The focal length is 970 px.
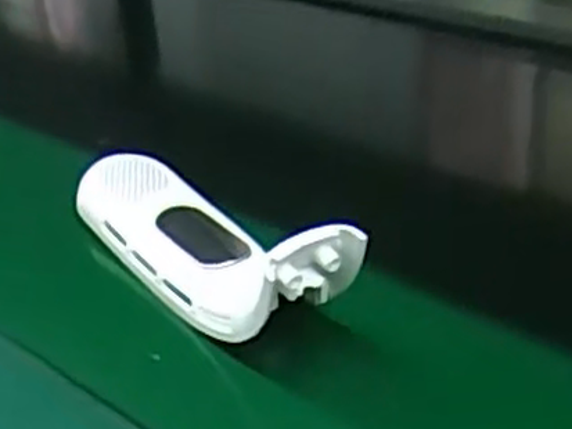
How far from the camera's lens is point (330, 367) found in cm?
39.7

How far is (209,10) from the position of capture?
0.883 metres

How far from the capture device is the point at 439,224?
1392 mm

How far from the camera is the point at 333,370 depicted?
398 millimetres

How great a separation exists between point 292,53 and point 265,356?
0.634m

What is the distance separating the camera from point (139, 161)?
0.506 m

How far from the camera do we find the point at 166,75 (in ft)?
5.892

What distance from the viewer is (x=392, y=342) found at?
0.389 metres

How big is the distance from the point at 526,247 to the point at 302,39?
60.4cm

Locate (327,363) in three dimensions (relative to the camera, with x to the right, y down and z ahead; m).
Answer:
(0.017, 0.061, 0.397)

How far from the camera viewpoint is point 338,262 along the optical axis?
351 millimetres

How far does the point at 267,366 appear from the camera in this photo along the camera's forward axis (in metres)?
0.398

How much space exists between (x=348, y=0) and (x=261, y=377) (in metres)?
0.410

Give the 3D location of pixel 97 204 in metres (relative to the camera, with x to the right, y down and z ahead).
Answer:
(-0.093, -0.005, 0.471)

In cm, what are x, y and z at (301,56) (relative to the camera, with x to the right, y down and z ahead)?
(1.4, -16.0, 99.0)
